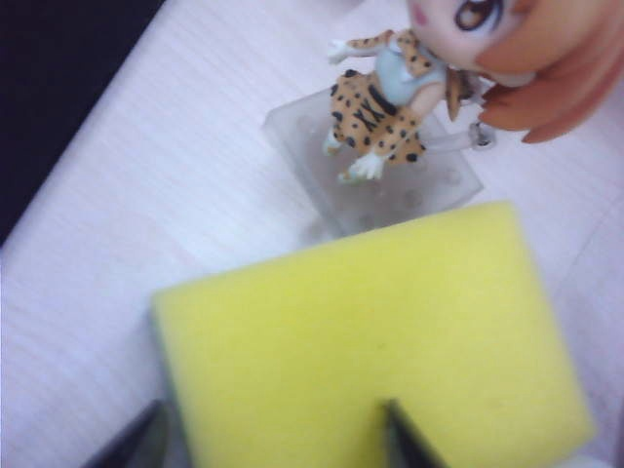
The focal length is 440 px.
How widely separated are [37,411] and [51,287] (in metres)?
0.03

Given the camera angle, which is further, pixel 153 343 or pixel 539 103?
pixel 153 343

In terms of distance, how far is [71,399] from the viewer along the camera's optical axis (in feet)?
0.38

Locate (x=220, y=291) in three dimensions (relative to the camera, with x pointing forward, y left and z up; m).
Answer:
(0.100, 0.022, -0.013)

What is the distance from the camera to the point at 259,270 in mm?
104

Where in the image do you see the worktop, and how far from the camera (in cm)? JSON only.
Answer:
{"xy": [147, 195], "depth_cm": 13.7}

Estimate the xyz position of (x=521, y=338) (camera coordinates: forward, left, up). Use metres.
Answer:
(0.117, -0.053, -0.028)

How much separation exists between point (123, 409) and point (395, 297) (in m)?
0.08

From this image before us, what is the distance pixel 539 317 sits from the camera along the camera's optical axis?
121 millimetres

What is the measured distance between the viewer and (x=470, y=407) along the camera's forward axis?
10.7cm

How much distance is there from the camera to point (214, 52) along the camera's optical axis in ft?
0.53

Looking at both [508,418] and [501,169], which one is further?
[501,169]

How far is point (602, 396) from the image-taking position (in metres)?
0.16

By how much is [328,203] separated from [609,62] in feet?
0.29

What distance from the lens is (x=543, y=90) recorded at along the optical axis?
97 millimetres

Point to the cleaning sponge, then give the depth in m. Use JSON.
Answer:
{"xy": [380, 341], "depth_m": 0.106}

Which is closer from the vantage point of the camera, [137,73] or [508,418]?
[508,418]

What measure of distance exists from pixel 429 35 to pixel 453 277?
0.06 metres

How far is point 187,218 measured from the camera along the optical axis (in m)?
0.14
